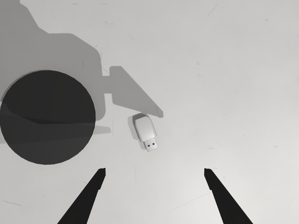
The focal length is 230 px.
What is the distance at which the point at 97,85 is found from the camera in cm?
25.2

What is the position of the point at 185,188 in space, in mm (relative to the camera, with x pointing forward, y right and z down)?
(253, 39, 83)

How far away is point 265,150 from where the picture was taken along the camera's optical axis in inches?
10.05

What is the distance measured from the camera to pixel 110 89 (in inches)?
9.93

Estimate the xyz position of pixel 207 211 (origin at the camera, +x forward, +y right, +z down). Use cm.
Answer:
(25.3, 6.3, 10.7)

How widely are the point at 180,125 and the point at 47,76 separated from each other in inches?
5.94

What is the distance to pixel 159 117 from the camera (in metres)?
0.253

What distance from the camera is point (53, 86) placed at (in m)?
0.247

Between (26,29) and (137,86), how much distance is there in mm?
134

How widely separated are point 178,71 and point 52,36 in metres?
0.141

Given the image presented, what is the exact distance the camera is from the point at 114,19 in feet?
0.829

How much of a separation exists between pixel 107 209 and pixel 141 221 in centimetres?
3.9

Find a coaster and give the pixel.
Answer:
(47, 117)

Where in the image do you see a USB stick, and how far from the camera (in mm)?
[146,132], 242 mm

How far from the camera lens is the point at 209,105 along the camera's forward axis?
25.4 cm

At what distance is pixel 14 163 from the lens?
9.82 inches
